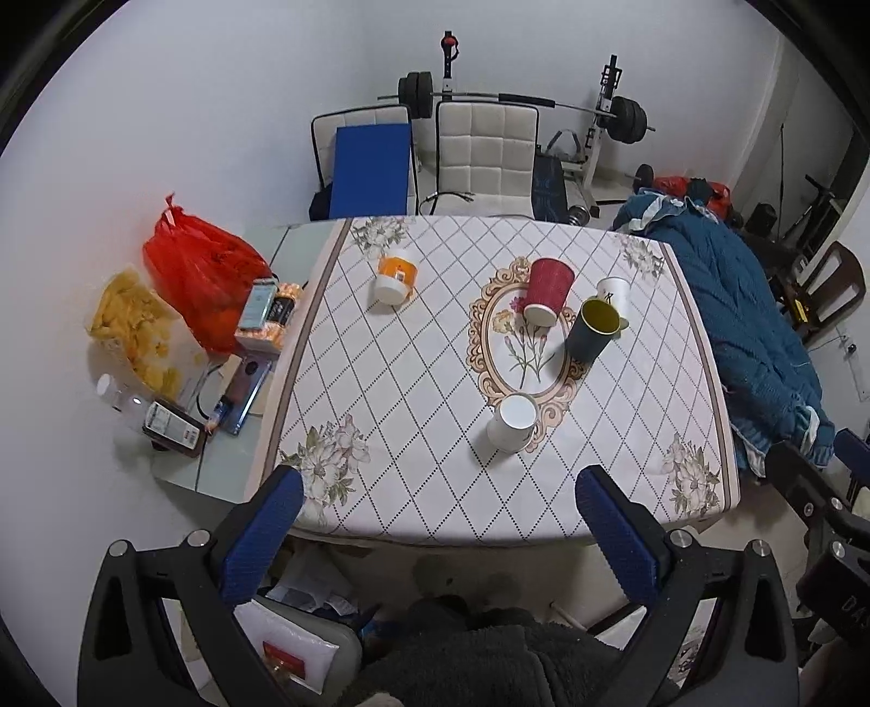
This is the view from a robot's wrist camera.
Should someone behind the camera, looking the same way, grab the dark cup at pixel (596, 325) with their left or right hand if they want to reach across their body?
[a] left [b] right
[a]
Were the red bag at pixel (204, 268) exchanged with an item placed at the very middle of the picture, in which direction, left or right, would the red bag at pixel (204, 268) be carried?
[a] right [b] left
[a]
